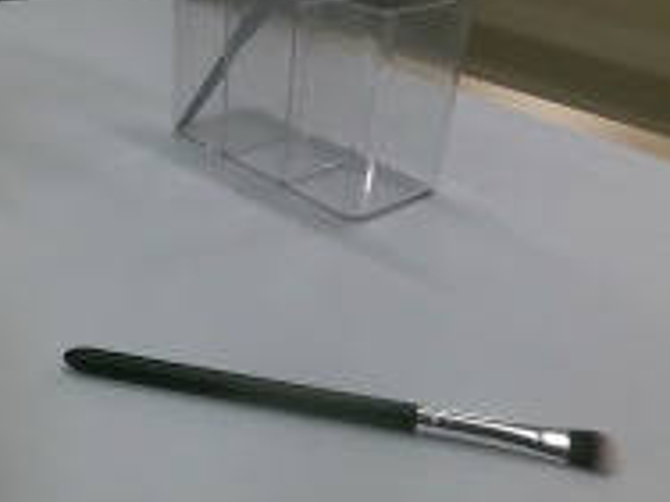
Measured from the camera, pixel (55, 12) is 58 cm away.
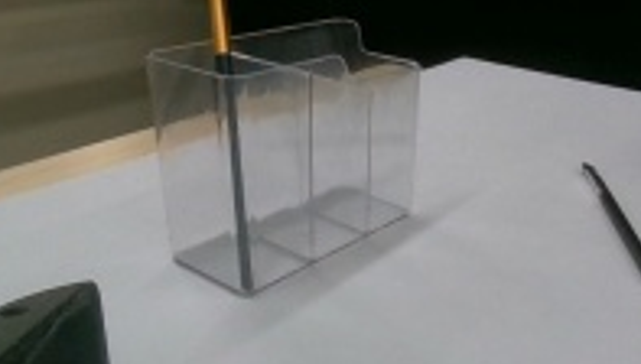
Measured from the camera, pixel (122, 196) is 42 cm away.
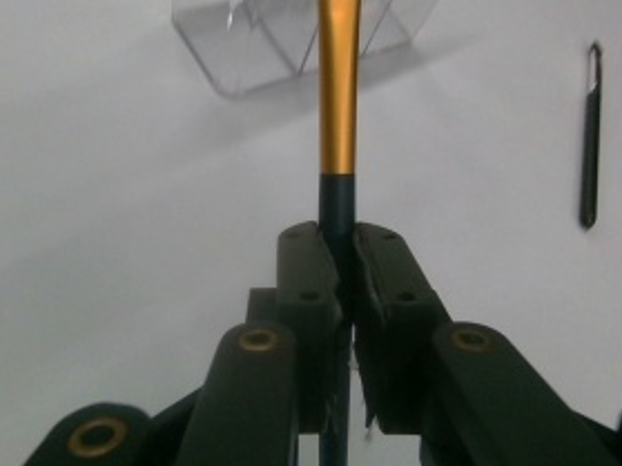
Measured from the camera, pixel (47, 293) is 16 cm away.
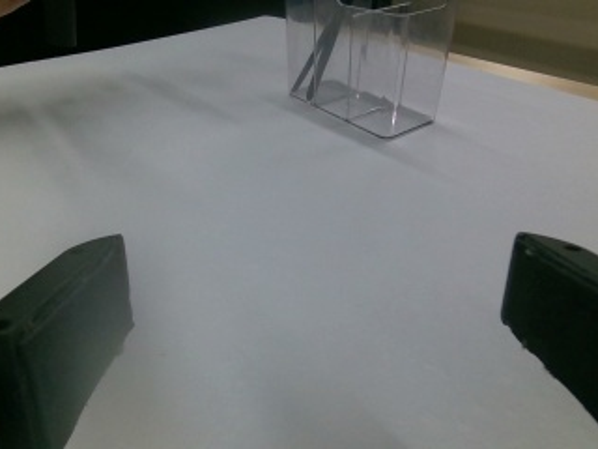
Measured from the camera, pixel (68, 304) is 6 cm away.
